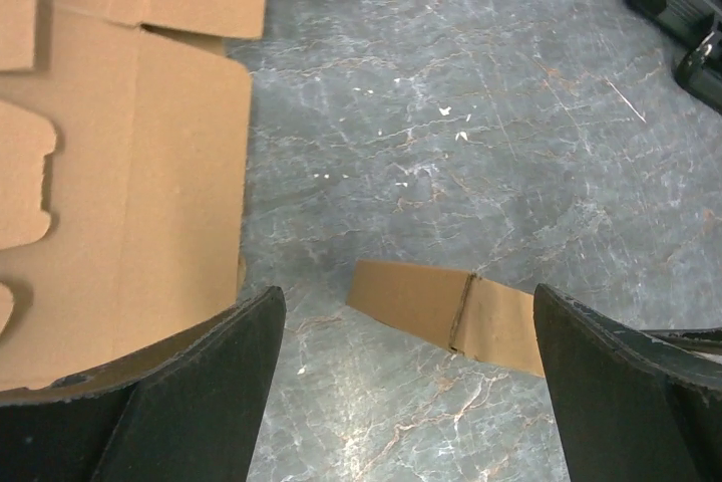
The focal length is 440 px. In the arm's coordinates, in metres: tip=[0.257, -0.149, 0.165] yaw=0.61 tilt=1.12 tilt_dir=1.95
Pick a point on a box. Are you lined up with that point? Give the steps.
Box: pixel (114, 90)
Going straight down, the gripper lands at: (309, 310)
Offset right in the image: about -0.114 m
Offset up in the image: about 0.108 m
Image right, in the arm's axes = (cos(yaw), sin(yaw)) = (cos(0.61), sin(0.61)) = (0.820, 0.573)
Image up, in the arm's axes = (-sin(yaw), cos(yaw)) = (-0.573, 0.820)
Move = offset right * image right + offset up * image up = -0.114 * (0.820, 0.573) + 0.108 * (-0.573, 0.820) = (-0.155, 0.023) m
Target = tip + move = (0.257, -0.149) + (-0.155, 0.023) = (0.102, -0.126) m
Distance to move = sqrt((-0.155)^2 + 0.023^2) = 0.157 m
Lined up (within 0.02 m)? 0.157 >= 0.02, so no
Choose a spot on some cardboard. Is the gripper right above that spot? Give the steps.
Cardboard: pixel (454, 308)
Going straight down, the gripper lands at: (309, 310)
Offset right in the image: about 0.030 m
Offset up in the image: about -0.004 m
Image right, in the arm's axes = (cos(yaw), sin(yaw)) = (cos(0.61), sin(0.61)) = (0.820, 0.573)
Image up, in the arm's axes = (-sin(yaw), cos(yaw)) = (-0.573, 0.820)
Move = offset right * image right + offset up * image up = 0.030 * (0.820, 0.573) + (-0.004) * (-0.573, 0.820) = (0.027, 0.014) m
Target = tip + move = (0.257, -0.149) + (0.027, 0.014) = (0.284, -0.135) m
Distance to move = sqrt(0.027^2 + 0.014^2) = 0.030 m
Lined up (within 0.02 m)? 0.030 >= 0.02, so no
